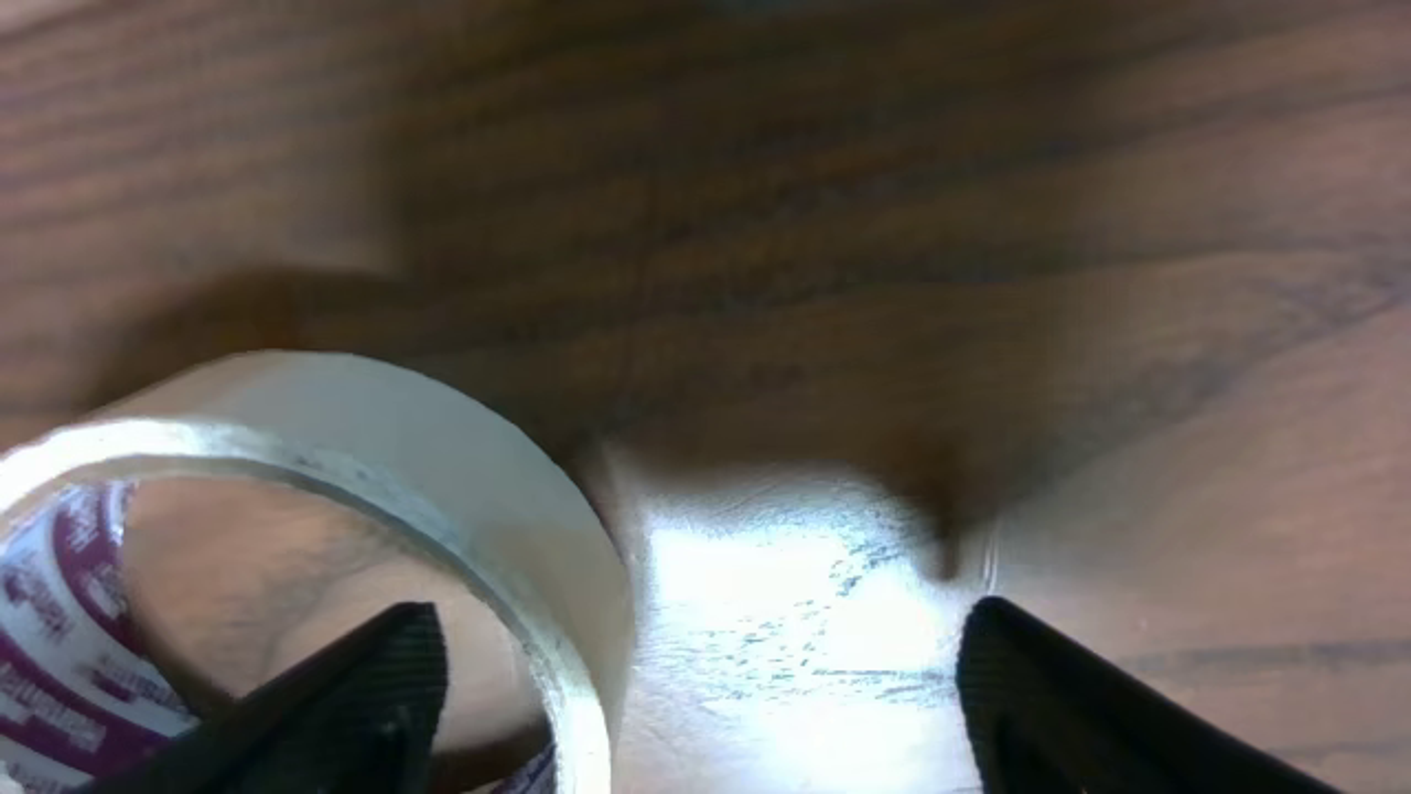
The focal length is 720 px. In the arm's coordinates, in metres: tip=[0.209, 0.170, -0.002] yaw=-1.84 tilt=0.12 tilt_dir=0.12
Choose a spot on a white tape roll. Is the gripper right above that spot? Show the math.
White tape roll: at (325, 422)
Where the gripper would land: (702, 600)
Error right in the image: about -0.042 m
Error up in the image: about 0.035 m
Image right, in the arm's axes = (cos(yaw), sin(yaw)) = (cos(-1.84), sin(-1.84)) = (-0.266, -0.964)
Image up, in the arm's axes = (-sin(yaw), cos(yaw)) = (0.964, -0.266)
Move = error right * image right + error up * image up = -0.042 * (-0.266, -0.964) + 0.035 * (0.964, -0.266) = (0.045, 0.031) m
New position = tip + move = (0.209, 0.170) + (0.045, 0.031) = (0.254, 0.201) m
Distance to move = sqrt(0.045^2 + 0.031^2) = 0.055 m
Lined up (within 0.02 m)? 0.055 >= 0.02, so no
